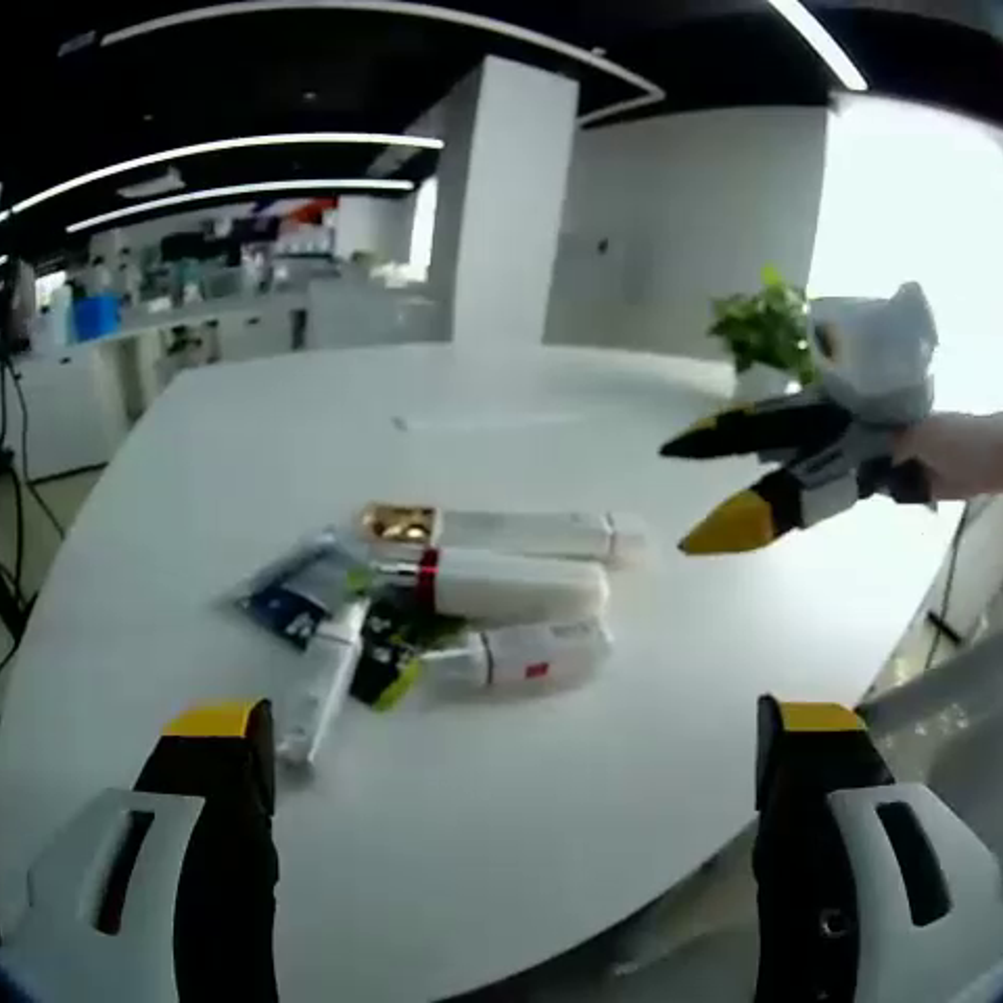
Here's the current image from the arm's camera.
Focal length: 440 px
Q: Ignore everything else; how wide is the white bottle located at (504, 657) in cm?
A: Close to 3.5 cm.
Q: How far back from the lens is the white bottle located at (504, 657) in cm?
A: Roughly 25.1 cm from the viewpoint.
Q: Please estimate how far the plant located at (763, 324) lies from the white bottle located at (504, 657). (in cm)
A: Around 100.0 cm.
